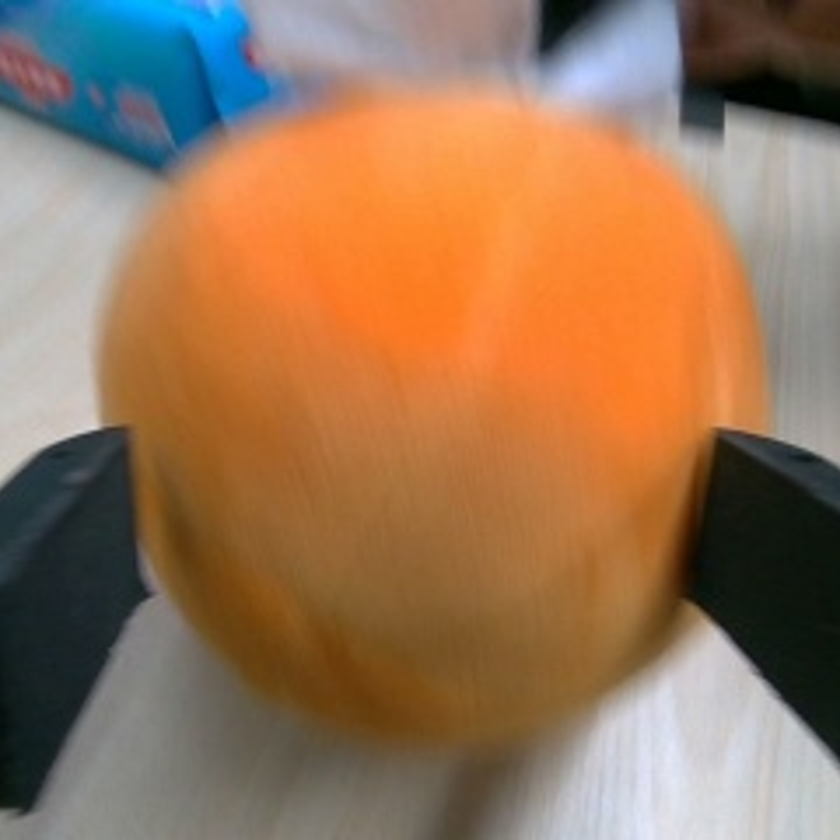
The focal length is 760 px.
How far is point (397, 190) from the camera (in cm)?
10.4
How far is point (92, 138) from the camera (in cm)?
31.1
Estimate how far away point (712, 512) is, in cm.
9.4
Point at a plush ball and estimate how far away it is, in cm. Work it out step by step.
Position in the image: (428, 344)
Edge pixels: (116, 275), (693, 521)
Apparent size = sqrt((693 - 116)^2 + (521 - 275)^2) = 627 px
Physical size ≈ 7.8 cm
Depth = focal length * physical size / apparent size = 760 * 7.8 / 627 = 9.5 cm
